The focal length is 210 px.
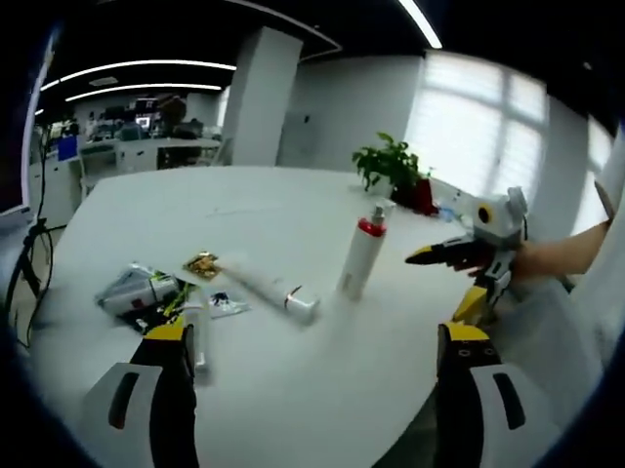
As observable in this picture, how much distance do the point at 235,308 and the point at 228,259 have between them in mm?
116

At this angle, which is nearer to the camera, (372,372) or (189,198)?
(372,372)

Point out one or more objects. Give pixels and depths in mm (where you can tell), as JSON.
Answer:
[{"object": "grey tube", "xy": [132, 290]}, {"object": "gold foil packet", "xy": [202, 263], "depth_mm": 318}, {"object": "slim white tube", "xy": [197, 331]}, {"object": "green sachet", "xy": [174, 301], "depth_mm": 229}]

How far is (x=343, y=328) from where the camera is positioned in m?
0.274

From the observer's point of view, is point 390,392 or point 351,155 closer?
point 390,392

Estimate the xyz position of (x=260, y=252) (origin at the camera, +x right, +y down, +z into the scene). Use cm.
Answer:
(-11.2, 3.7, 39.7)

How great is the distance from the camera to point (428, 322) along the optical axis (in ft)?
1.007

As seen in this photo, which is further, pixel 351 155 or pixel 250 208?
pixel 351 155

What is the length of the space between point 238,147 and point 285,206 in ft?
8.027

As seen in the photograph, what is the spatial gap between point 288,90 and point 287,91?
1.00 inches

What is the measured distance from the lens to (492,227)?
0.201 m

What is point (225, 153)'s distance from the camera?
1.712 m

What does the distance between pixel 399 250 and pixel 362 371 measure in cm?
40.0

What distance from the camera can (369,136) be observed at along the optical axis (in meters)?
2.604

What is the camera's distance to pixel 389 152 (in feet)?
3.222

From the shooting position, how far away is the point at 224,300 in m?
0.266

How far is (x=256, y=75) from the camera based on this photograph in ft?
7.013

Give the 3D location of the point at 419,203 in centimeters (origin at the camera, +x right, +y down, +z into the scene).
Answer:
(56.1, -16.3, 103.4)
